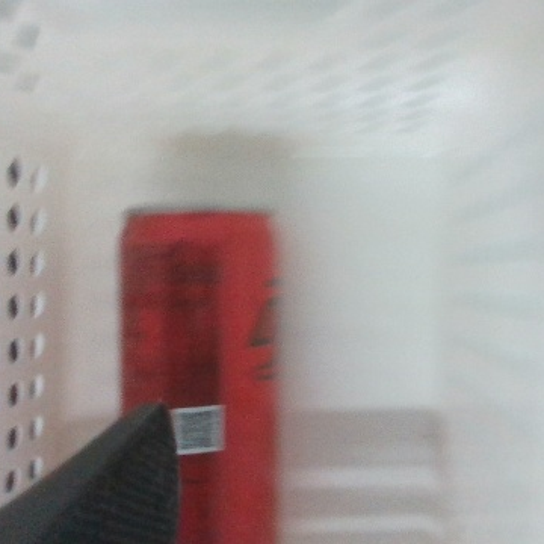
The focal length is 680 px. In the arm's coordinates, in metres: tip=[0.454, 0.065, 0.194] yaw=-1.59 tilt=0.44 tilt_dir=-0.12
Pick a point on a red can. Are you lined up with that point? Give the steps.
Red can: at (198, 286)
Going straight down, the gripper lands at: (366, 377)
Error right in the image ≈ -0.055 m
Error up in the image ≈ 0.035 m
Image right, in the arm's axes = (cos(yaw), sin(yaw)) = (cos(-1.59), sin(-1.59)) = (-0.019, -1.000)
Image up, in the arm's axes = (-sin(yaw), cos(yaw)) = (1.000, -0.019)
Move = error right × image right + error up × image up = -0.055 × (-0.019, -1.000) + 0.035 × (1.000, -0.019) = (0.036, 0.054) m
New position = tip + move = (0.454, 0.065) + (0.036, 0.054) = (0.490, 0.119) m
Distance to move = √(0.036² + 0.054²) = 0.065 m
Lined up (within 0.02 m)? 0.065 ≥ 0.02, so no
